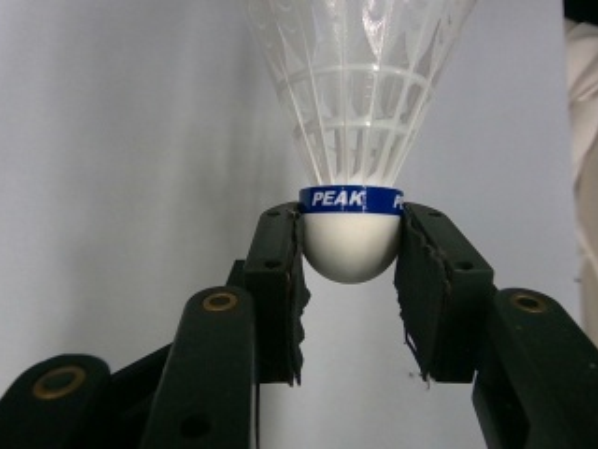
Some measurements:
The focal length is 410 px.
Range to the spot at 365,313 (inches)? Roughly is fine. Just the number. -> 8
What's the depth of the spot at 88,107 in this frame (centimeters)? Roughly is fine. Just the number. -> 21
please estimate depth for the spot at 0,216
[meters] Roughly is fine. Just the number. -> 0.19
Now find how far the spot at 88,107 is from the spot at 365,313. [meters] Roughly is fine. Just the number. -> 0.17
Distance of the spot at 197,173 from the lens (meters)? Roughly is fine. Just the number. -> 0.20
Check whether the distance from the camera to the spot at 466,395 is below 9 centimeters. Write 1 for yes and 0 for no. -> 0
